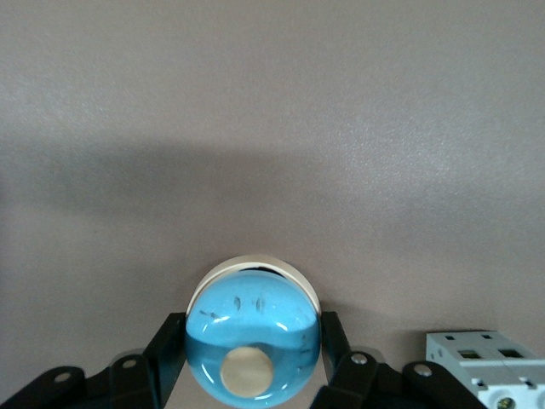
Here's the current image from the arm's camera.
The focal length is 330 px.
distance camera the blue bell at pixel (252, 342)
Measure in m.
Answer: 0.126
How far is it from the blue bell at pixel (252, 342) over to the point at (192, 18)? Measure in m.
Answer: 0.139
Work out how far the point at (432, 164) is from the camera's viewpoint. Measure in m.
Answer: 0.151
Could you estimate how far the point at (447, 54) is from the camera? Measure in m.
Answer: 0.145
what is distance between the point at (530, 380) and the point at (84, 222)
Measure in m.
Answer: 0.197
